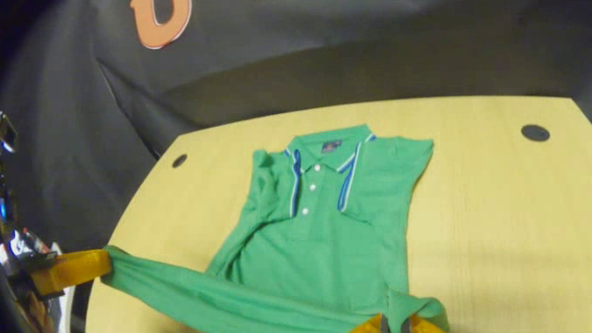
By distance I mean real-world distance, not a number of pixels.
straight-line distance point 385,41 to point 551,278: 50.3 cm
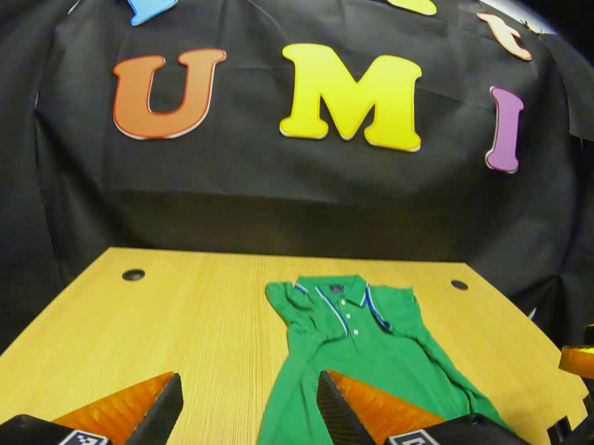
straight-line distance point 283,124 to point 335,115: 11.7 cm
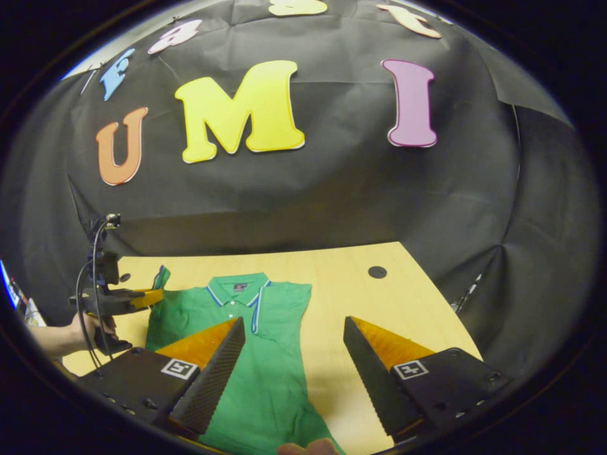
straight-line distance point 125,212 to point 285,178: 60.2 cm
